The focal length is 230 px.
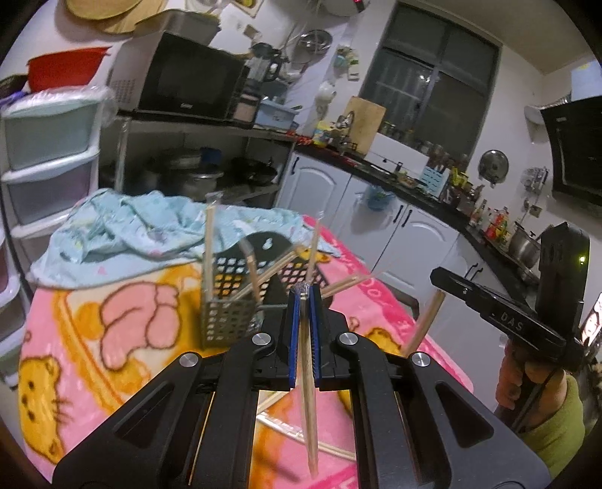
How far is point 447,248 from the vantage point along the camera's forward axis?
4.293 ft

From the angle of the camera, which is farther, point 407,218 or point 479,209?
point 479,209

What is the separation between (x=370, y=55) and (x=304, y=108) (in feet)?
2.784

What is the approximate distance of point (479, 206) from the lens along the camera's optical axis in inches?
59.11

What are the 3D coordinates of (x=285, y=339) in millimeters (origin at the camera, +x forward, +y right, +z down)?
(79, -5, 36)

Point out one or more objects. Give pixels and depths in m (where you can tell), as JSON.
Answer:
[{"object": "dark perforated utensil basket", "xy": [227, 304], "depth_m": 0.255}, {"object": "light blue cloth", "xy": [131, 233], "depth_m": 0.373}, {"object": "pink cartoon blanket", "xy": [113, 338], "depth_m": 0.223}, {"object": "wrapped wooden chopstick", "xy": [310, 413]}]

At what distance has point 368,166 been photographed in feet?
5.401

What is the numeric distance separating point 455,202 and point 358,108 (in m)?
1.120

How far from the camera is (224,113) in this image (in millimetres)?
767

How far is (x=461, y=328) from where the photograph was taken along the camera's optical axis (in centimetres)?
82.2

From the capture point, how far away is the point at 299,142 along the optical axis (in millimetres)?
1457

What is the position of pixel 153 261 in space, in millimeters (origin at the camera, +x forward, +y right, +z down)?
(374, -277, 41)

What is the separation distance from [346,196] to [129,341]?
1412 mm

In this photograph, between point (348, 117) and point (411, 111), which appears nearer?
point (348, 117)

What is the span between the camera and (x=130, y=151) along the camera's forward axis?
774 millimetres

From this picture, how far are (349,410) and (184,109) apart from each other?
0.880 meters

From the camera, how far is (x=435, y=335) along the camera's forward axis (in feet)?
3.398
